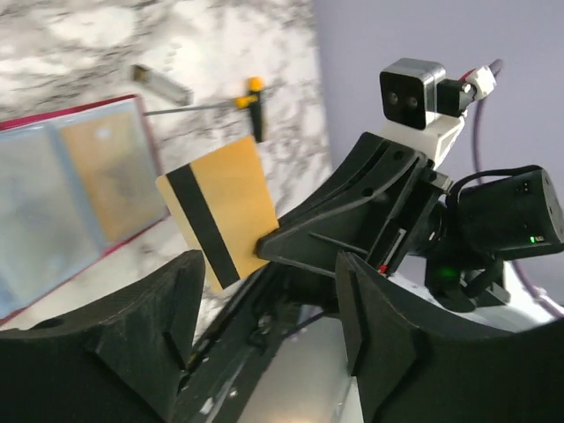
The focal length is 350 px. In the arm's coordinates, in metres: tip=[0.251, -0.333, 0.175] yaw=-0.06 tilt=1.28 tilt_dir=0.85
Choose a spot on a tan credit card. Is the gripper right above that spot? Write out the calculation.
Tan credit card: at (218, 200)
Going straight down, the gripper lands at: (51, 243)
Error right in the image: about 0.016 m
Error up in the image: about 0.026 m
Image right, in the arm's axes = (cos(yaw), sin(yaw)) = (cos(-0.06), sin(-0.06)) = (0.998, -0.060)
Image up, in the arm's axes = (-sin(yaw), cos(yaw)) = (0.060, 0.998)
Move = error right * image right + error up * image up = 0.016 * (0.998, -0.060) + 0.026 * (0.060, 0.998) = (0.018, 0.025) m
Goal = tip + move = (0.251, -0.333) + (0.018, 0.025) = (0.269, -0.308) m
Distance to move = sqrt(0.018^2 + 0.025^2) = 0.031 m
Lined up (within 0.02 m)? 0.031 >= 0.02, so no
